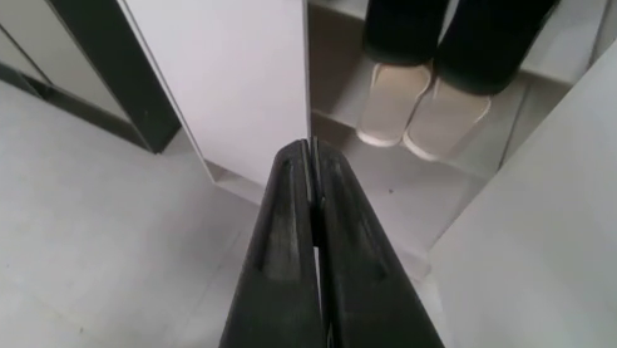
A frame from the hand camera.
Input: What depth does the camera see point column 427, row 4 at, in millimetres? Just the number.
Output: 375
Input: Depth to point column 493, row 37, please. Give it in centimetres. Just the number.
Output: 35.6
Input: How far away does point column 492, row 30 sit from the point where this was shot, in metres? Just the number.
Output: 0.357
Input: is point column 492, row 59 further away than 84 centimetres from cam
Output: No.
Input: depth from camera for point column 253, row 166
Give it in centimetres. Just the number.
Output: 80.8
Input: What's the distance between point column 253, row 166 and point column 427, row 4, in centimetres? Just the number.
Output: 50.2
